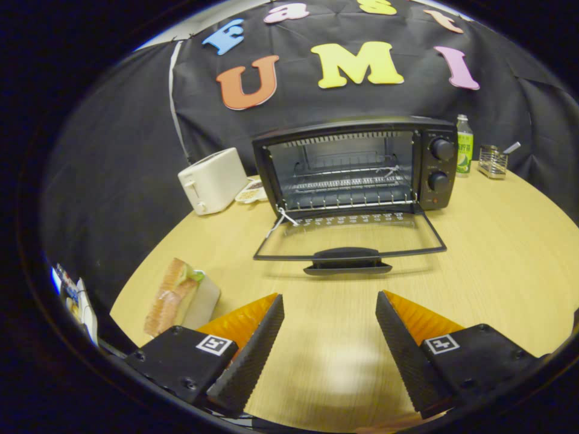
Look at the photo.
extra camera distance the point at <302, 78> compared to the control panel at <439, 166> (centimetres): 36.2
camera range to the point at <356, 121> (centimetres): 24.1
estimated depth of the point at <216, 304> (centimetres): 24.7
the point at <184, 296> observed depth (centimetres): 17.3
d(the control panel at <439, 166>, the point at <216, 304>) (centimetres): 43.1
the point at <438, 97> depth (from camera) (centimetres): 45.5
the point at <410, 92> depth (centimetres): 49.8
